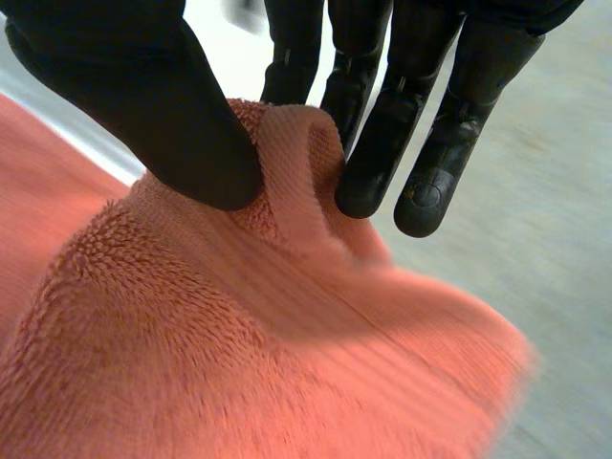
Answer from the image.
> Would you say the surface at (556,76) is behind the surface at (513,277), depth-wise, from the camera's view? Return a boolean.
true
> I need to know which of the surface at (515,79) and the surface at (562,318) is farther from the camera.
That would be the surface at (515,79).
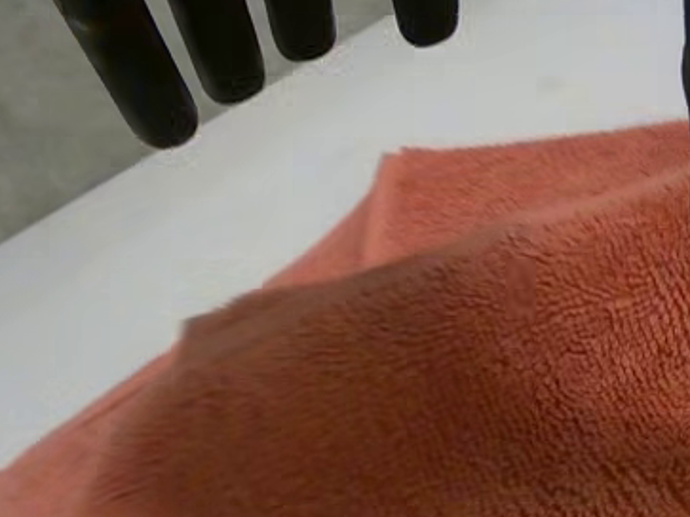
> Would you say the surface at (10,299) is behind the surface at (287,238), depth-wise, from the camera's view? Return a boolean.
true
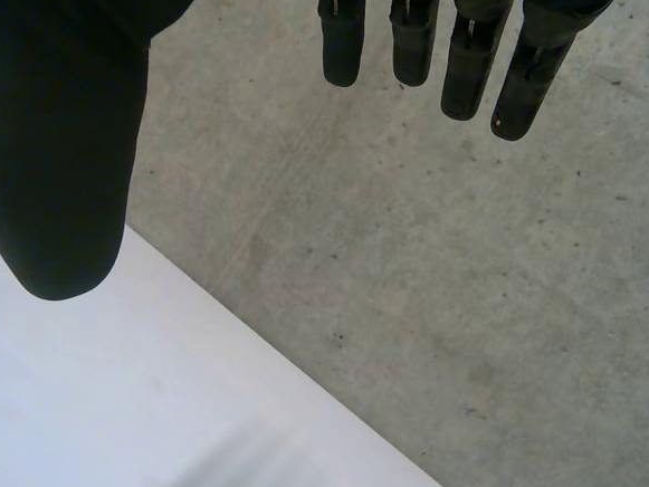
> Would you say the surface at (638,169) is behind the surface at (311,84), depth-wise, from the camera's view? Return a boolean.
false
